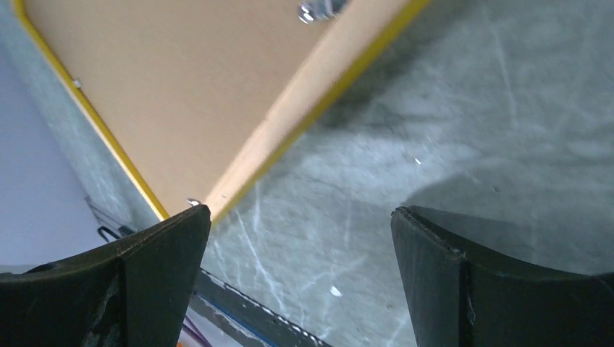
### Let me know the depth of point column 368, row 270.
18.9 cm

### Let me know the depth of point column 526, row 246.
12.2 cm

### Let me know the depth of point column 557, row 112.
9.6 cm

### Let me know the depth of point column 257, row 247.
27.1 cm

### Let me know the depth of point column 193, row 246.
13.0 cm

### Let me know the depth of point column 506, row 176.
11.5 cm

### distance from camera to point column 77, row 62?
33.2 cm

